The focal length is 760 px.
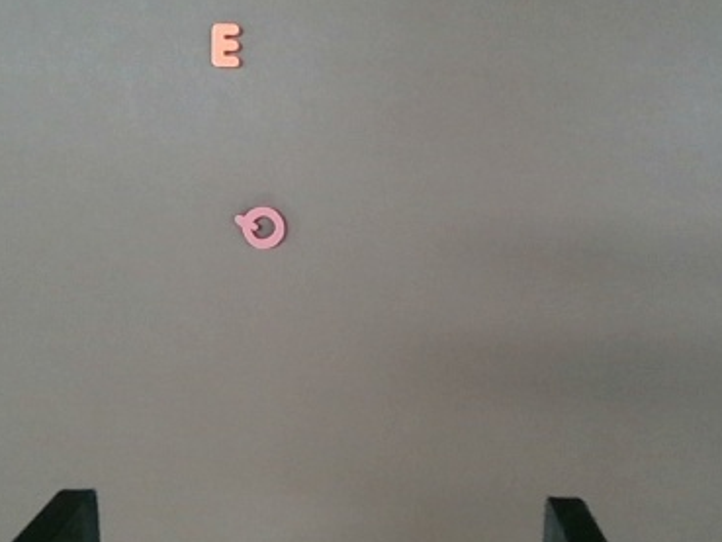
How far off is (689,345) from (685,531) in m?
0.159

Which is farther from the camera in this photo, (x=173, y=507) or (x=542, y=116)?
(x=173, y=507)

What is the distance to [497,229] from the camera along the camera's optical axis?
1.928 feet

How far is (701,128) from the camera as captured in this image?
1.872ft

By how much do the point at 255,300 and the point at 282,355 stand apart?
49mm

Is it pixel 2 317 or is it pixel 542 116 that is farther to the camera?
pixel 2 317

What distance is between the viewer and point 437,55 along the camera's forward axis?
0.566m

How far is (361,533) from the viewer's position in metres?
0.633

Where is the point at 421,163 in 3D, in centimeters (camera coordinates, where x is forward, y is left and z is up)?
(58.0, -4.7, 8.3)

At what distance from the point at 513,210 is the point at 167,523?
1.253 ft

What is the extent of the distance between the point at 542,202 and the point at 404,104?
0.429 ft

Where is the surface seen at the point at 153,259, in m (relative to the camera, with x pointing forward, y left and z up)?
(0.598, 0.163, 0.010)

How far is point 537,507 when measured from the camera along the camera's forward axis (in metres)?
0.626

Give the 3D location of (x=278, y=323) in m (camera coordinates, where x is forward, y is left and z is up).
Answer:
(0.604, 0.065, -0.041)

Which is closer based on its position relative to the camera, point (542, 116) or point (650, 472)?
point (542, 116)

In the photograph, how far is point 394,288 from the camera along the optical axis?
0.597 meters

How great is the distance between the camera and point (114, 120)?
580 mm

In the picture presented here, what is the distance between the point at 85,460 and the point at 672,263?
499 millimetres

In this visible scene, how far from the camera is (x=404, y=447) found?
24.38 inches

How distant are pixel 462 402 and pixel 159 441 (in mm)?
249

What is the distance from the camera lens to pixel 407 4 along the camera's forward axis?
22.05 inches
